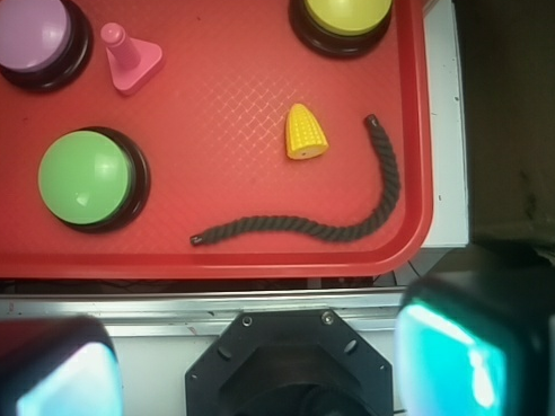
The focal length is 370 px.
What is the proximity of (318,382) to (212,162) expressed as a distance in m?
0.178

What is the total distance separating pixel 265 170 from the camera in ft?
0.984

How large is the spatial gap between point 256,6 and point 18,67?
19.6cm

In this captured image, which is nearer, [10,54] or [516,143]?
[10,54]

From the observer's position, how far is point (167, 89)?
0.973ft

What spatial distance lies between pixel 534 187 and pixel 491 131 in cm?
5.9

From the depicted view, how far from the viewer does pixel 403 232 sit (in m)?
0.305

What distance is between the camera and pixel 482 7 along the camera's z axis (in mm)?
315

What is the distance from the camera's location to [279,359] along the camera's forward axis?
0.236 meters

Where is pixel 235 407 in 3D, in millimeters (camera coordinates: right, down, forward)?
(-23, 111, 204)

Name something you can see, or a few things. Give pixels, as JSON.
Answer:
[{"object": "rope", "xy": [335, 232]}]

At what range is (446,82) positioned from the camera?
0.321 meters

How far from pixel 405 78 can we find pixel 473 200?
0.398ft

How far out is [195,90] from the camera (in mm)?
298

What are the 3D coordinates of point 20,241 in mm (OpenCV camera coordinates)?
(-205, 27, 281)

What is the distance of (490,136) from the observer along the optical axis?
323mm
